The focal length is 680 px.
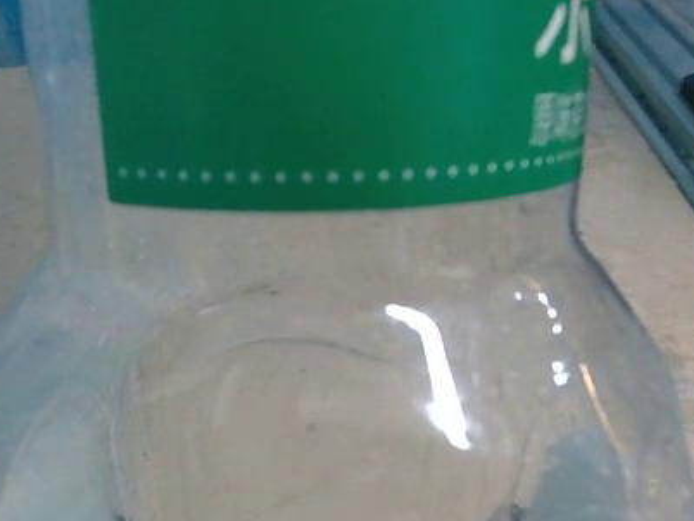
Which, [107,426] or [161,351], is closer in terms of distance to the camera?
[107,426]

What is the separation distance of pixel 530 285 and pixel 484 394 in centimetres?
7.6

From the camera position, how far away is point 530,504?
204mm

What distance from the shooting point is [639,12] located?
569 millimetres

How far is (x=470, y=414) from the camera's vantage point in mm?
228

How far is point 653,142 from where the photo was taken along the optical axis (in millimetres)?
402

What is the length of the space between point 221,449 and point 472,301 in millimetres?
124

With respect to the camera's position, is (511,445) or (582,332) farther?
(582,332)

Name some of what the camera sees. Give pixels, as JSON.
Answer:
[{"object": "green label", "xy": [334, 37]}]

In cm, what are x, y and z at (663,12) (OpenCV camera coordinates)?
(25.0, -19.5, 56.2)

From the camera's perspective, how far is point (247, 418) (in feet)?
0.70

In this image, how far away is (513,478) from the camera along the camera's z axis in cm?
20.9

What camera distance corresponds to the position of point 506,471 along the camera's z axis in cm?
21.0

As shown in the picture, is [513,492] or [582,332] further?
[582,332]

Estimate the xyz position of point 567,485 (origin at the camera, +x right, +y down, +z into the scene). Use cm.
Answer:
(6.9, 7.0, 20.9)

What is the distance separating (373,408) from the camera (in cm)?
22.2

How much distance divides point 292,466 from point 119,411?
0.206 feet

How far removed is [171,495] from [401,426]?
0.08 m
